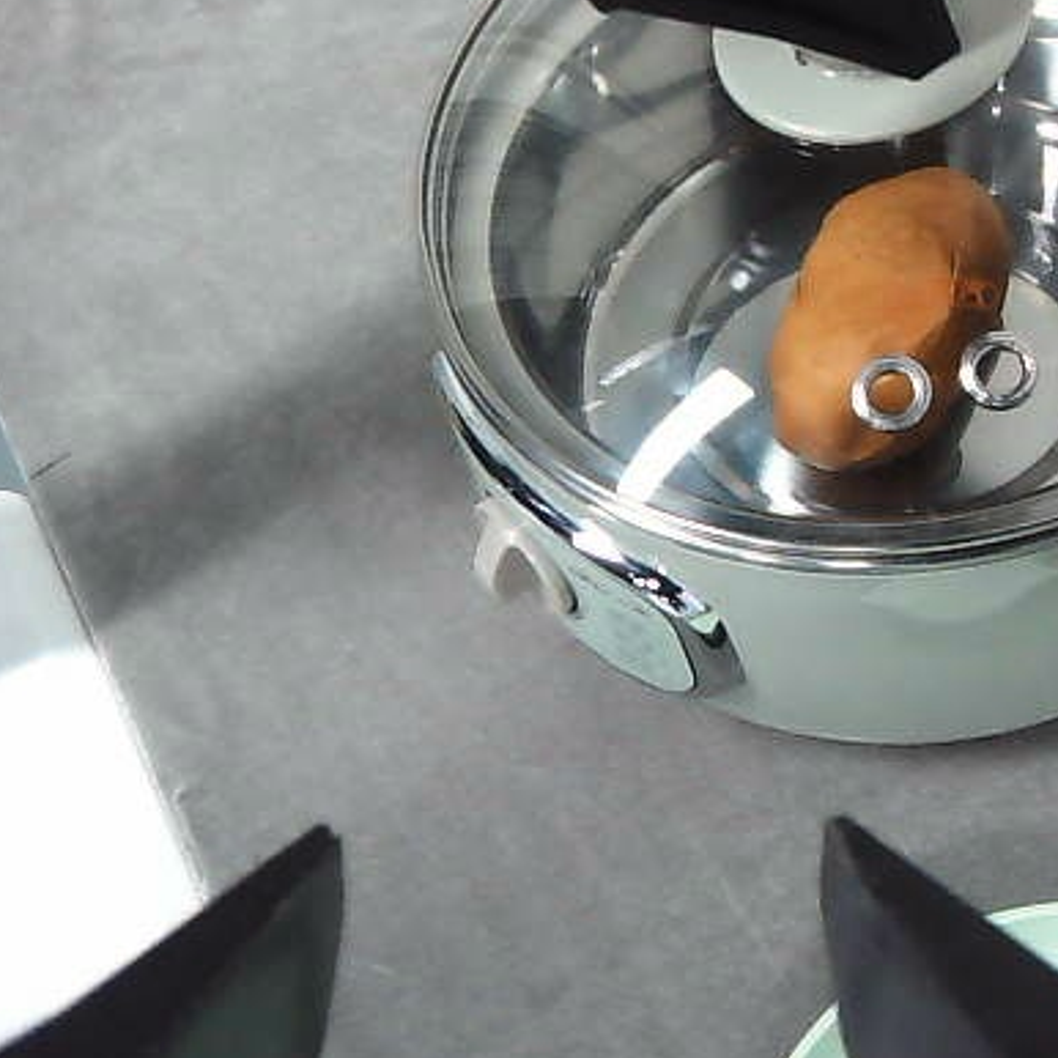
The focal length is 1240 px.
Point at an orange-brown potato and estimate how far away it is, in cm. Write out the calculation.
Position in the image: (903, 275)
Edge pixels: (816, 463), (961, 174)
Size in the image = sqrt((961 - 816)**2 + (463 - 174)**2) = 323 px
Physical size ~ 9.0 cm
Distance from the camera = focal length * physical size / size in the image = 1240 * 9.0 / 323 = 34.6 cm
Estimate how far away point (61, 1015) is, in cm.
8.7
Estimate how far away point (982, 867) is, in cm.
35.8
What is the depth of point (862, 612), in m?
0.277
